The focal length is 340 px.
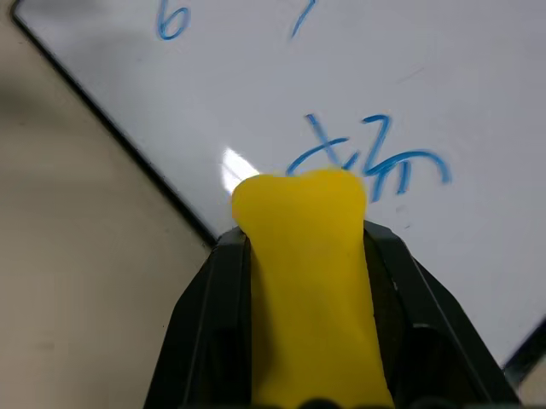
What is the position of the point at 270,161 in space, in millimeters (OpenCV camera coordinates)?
(0, -17, 129)

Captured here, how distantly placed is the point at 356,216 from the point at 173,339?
5.4cm

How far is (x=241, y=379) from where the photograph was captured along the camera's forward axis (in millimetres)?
68

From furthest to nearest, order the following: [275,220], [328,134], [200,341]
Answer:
[328,134] → [275,220] → [200,341]

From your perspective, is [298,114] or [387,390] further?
[298,114]

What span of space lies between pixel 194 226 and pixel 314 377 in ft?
0.227

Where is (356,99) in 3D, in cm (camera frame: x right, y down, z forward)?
(3.3, -4.0, 12.8)

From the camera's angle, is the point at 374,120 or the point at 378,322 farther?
the point at 374,120

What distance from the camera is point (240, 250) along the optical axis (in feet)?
0.271

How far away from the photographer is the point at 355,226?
8.8cm

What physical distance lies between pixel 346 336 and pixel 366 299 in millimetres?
11

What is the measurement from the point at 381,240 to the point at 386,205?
0.113 ft

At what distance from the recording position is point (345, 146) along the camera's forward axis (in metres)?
0.124

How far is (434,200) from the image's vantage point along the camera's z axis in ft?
0.367

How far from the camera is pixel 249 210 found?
0.093 m

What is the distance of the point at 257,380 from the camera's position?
80 millimetres

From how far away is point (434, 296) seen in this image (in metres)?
0.067

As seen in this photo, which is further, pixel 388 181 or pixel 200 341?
pixel 388 181

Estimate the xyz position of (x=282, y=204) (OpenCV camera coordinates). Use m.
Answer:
(0.004, 0.000, 0.093)

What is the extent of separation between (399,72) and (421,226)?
60 mm

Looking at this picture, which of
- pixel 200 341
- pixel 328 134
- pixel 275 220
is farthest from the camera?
pixel 328 134

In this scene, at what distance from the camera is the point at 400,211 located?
0.113m

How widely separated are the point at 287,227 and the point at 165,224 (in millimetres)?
58
